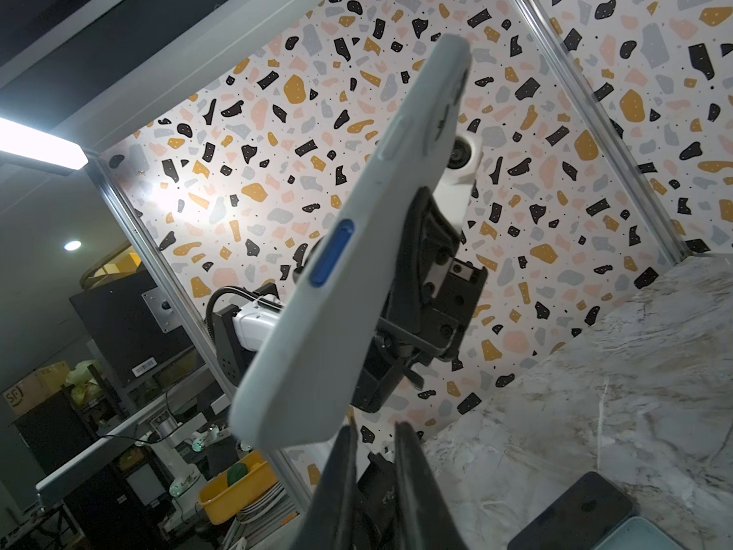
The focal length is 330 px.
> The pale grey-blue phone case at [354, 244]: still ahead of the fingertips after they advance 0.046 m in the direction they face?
No
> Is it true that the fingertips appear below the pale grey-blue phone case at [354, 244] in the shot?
Yes
